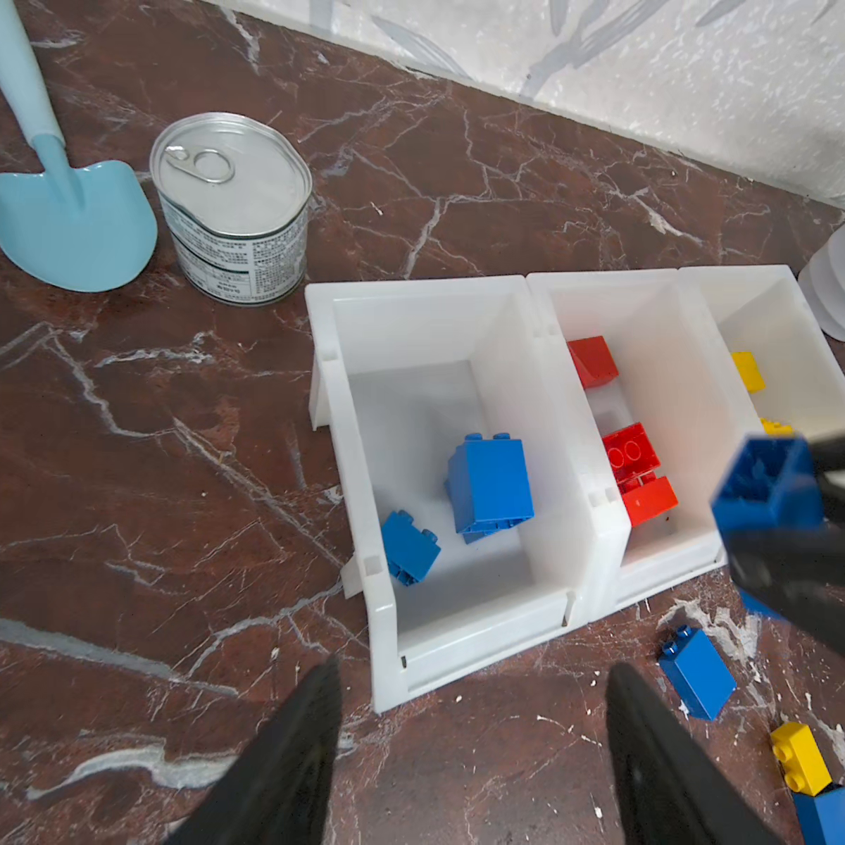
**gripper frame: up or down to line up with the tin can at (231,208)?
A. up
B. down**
A

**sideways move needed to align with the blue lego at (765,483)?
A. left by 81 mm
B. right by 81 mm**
B

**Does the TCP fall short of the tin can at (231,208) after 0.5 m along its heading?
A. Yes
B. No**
B

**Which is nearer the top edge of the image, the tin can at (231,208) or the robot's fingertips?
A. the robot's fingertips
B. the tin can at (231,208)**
B

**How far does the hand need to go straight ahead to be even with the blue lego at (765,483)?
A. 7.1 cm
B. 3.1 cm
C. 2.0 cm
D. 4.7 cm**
D

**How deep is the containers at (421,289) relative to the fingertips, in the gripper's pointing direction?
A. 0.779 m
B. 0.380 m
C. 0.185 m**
C

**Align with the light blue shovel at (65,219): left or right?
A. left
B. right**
A

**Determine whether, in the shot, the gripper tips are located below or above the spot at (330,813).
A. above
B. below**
A

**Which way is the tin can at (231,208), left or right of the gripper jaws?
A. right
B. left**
B

